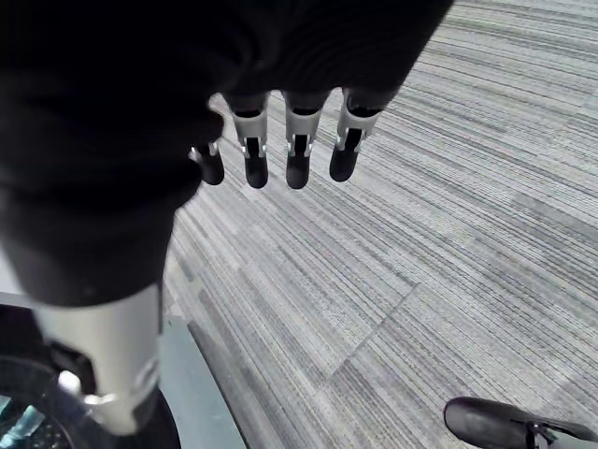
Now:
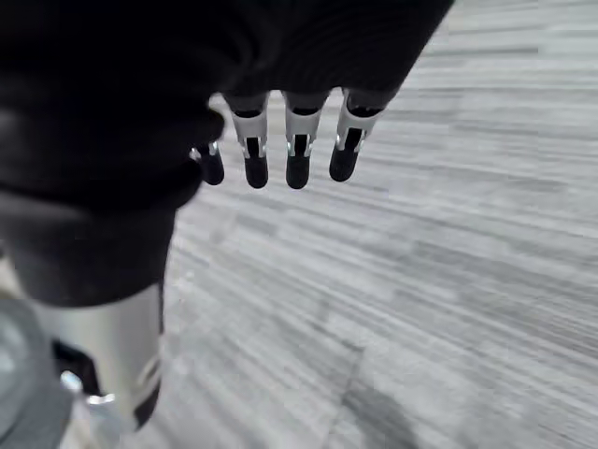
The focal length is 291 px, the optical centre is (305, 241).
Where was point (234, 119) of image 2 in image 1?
on the gripper
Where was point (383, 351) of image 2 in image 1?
[333, 242]
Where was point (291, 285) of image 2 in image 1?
[222, 202]
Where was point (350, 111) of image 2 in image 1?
on the gripper
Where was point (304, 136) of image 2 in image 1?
on the gripper
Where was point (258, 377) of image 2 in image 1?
[211, 292]
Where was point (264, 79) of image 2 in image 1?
on the gripper
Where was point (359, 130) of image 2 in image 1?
on the gripper
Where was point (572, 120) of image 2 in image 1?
out of view
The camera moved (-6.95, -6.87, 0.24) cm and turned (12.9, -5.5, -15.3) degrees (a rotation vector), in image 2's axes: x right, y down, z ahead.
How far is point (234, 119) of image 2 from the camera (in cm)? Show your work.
In image 1: it moves with the camera, so can't triangulate
Estimated depth ≈ 12.4 cm
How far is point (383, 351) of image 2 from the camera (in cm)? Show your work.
In image 1: (333, 242)
Lens distortion: small
Without the rotation = (333, 242) rotated by (-12.9, 5.5, 15.3) degrees = (352, 320)
Shift in x = 352 − 383 = -31 px
Pixels from centre = 352 − 305 = 47 px
Depth = (focal length × move right − pixels from centre × move ahead) / shift = (291 × (-6.95) − 47 × 0.24) / (-31) = (-2022.45 − 11.28) / (-31) = -2033.73 / (-31) = 65.6 cm
